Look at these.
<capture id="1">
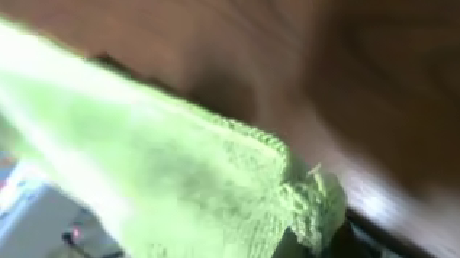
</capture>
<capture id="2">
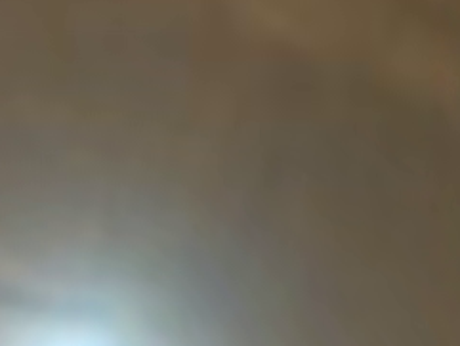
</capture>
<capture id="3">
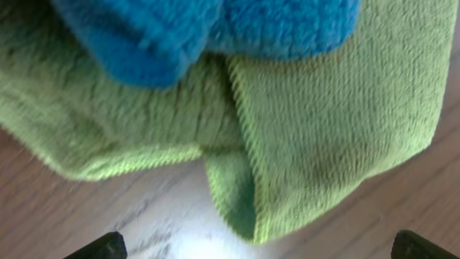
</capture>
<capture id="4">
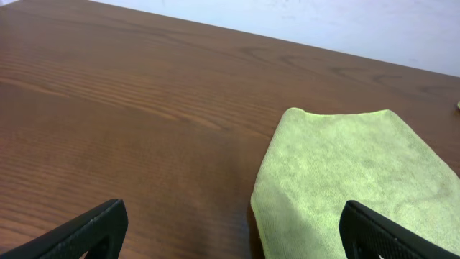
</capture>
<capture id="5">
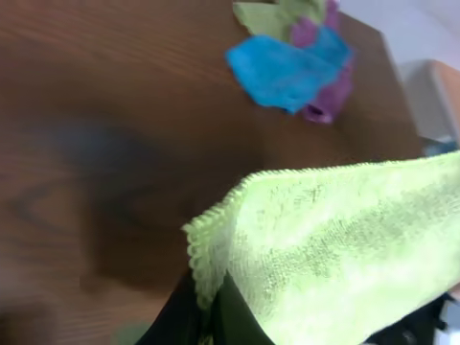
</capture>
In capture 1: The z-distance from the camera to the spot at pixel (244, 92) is 0.534 m.
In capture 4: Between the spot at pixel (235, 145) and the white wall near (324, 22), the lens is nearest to the spot at pixel (235, 145).
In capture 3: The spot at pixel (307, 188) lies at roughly 0.110 m from the camera.
